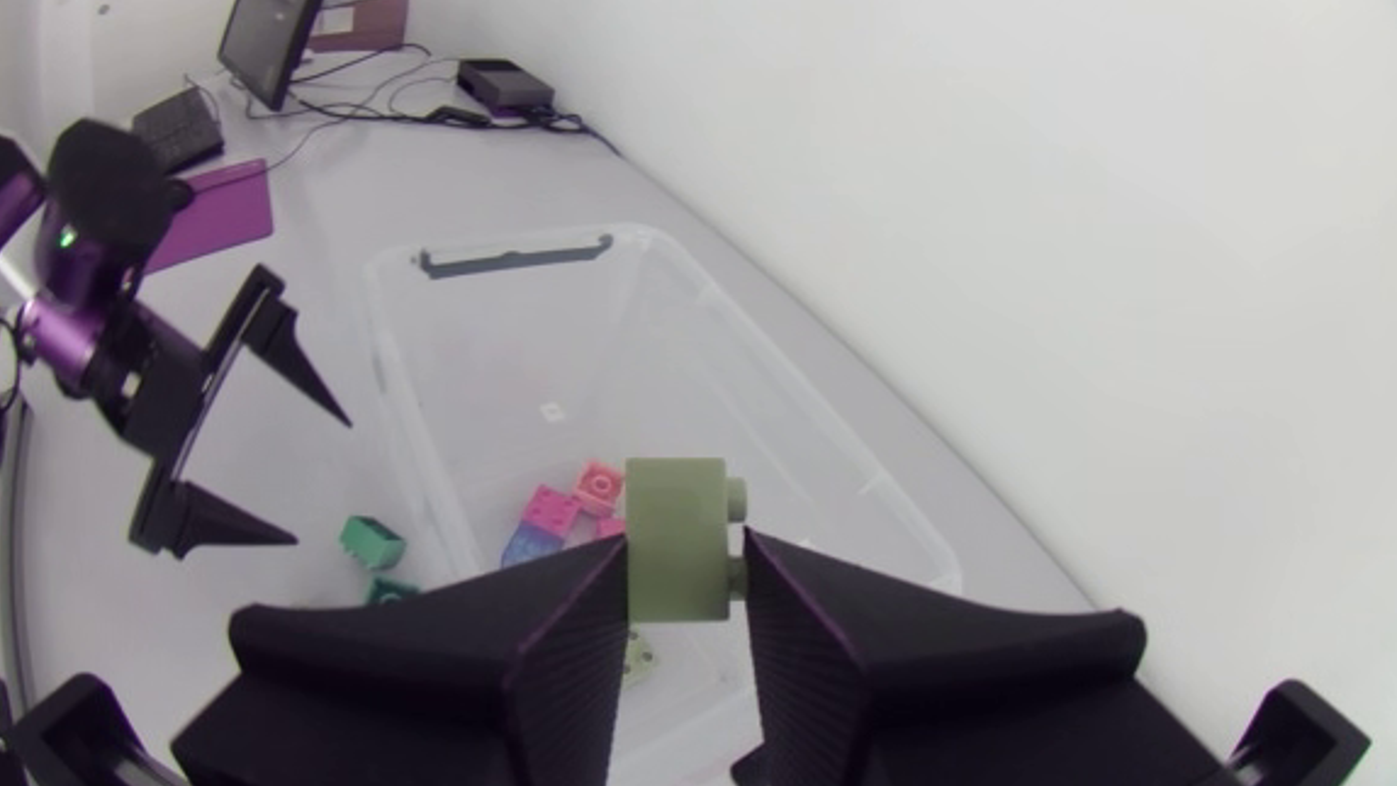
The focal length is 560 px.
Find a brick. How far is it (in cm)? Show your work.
Location: (677, 539)
Endpoints: (686, 458), (686, 621)
Apparent size = 621 - 458 = 163 px
Physical size ~ 3.0 cm
Depth = focal length * physical size / apparent size = 560 * 3.0 / 163 = 10.3 cm
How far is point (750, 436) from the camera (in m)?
0.301
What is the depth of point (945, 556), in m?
0.222
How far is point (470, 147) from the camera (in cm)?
74.0
